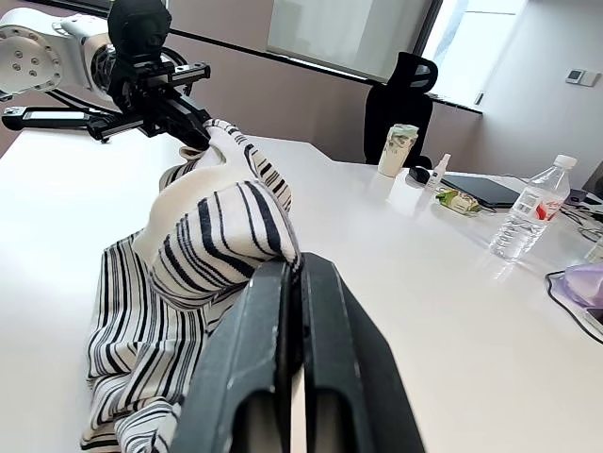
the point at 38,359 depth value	23.9 centimeters
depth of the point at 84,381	23.3 centimeters
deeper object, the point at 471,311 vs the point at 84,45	The point at 471,311
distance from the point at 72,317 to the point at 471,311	50.4 centimeters
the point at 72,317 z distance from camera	27.5 centimeters
